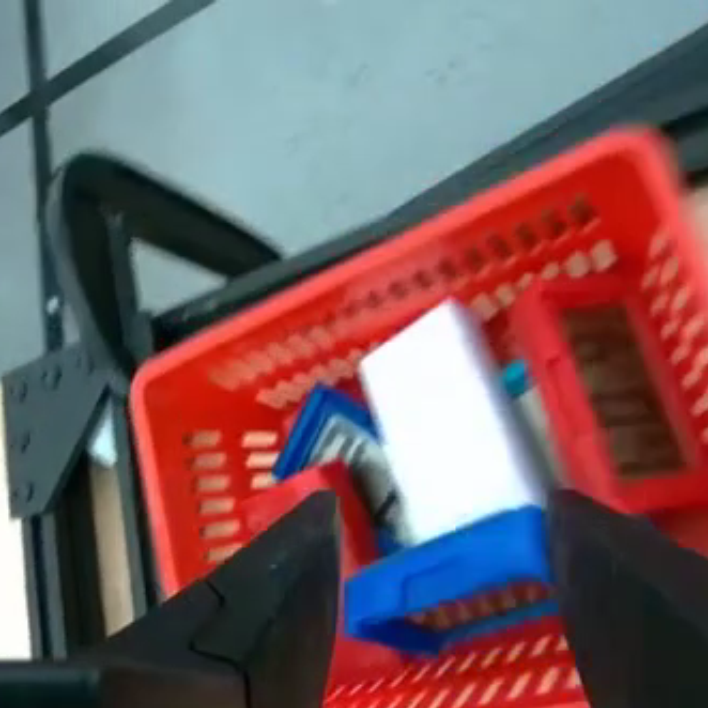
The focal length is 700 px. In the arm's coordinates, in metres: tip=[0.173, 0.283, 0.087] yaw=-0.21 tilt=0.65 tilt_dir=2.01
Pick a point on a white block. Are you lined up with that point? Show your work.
White block: at (445, 431)
Going straight down, the gripper lands at: (507, 510)
Offset right in the image ≈ -0.019 m
Offset up in the image ≈ 0.019 m
Image right, in the arm's axes = (cos(yaw), sin(yaw)) = (cos(-0.21), sin(-0.21)) = (0.978, -0.208)
Image up, in the arm's axes = (-sin(yaw), cos(yaw)) = (0.208, 0.978)
Move = offset right × image right + offset up × image up = -0.019 × (0.978, -0.208) + 0.019 × (0.208, 0.978) = (-0.015, 0.023) m
Target = tip + move = (0.173, 0.283) + (-0.015, 0.023) = (0.158, 0.306) m
Length of the move = √((-0.015)² + 0.023²) = 0.027 m
Lined up (within 0.02 m)? 0.027 ≥ 0.02, so no
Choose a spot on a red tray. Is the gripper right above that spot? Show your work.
Red tray: at (649, 195)
Going straight down, the gripper lands at: (507, 510)
Offset right in the image ≈ 0.032 m
Offset up in the image ≈ 0.062 m
Image right, in the arm's axes = (cos(yaw), sin(yaw)) = (cos(-0.21), sin(-0.21)) = (0.978, -0.208)
Image up, in the arm's axes = (-sin(yaw), cos(yaw)) = (0.208, 0.978)
Move = offset right × image right + offset up × image up = 0.032 × (0.978, -0.208) + 0.062 × (0.208, 0.978) = (0.044, 0.054) m
Target = tip + move = (0.173, 0.283) + (0.044, 0.054) = (0.217, 0.337) m
Length of the move = √(0.044² + 0.054²) = 0.070 m
Lined up (within 0.02 m)? 0.070 ≥ 0.02, so no
